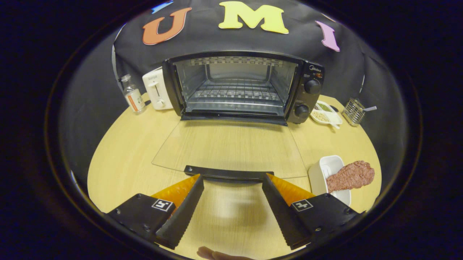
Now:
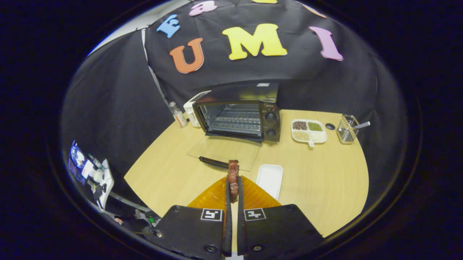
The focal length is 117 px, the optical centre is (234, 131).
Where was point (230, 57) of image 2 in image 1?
[220, 25]
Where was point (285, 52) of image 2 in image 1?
[286, 32]
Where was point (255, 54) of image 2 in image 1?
[252, 26]
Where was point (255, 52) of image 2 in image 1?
[252, 25]
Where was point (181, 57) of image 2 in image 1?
[154, 28]
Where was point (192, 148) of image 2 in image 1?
[161, 150]
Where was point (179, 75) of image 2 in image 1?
[143, 48]
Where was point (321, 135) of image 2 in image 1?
[335, 117]
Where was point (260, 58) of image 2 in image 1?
[257, 31]
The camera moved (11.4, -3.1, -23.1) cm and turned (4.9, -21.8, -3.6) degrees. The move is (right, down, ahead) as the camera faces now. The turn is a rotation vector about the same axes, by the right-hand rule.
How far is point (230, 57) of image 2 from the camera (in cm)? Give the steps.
In image 1: (220, 25)
Lens distortion: too large to triangulate
Estimated depth ~ 57.6 cm
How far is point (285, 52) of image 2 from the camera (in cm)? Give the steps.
In image 1: (286, 32)
Lens distortion: too large to triangulate
Estimated depth ~ 45.7 cm
